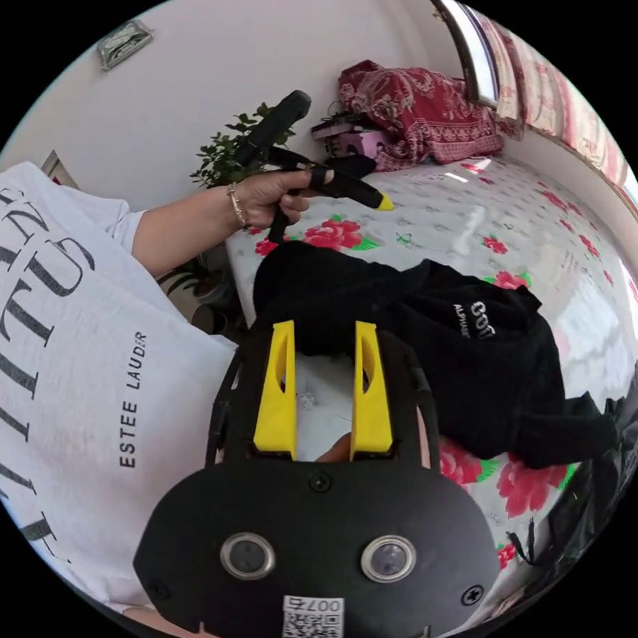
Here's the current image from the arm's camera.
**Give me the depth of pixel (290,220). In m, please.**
Pixel (290,220) appears at a camera distance of 0.259 m.

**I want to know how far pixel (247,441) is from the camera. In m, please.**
The depth of pixel (247,441) is 0.058 m.

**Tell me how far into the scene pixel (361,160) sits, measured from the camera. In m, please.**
The distance between the lens and pixel (361,160) is 0.702 m.

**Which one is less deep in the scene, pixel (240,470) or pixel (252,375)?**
From the camera's viewpoint, the closer of pixel (240,470) and pixel (252,375) is pixel (240,470).

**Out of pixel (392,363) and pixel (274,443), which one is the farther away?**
Given pixel (392,363) and pixel (274,443), the farther one from the lens is pixel (392,363).

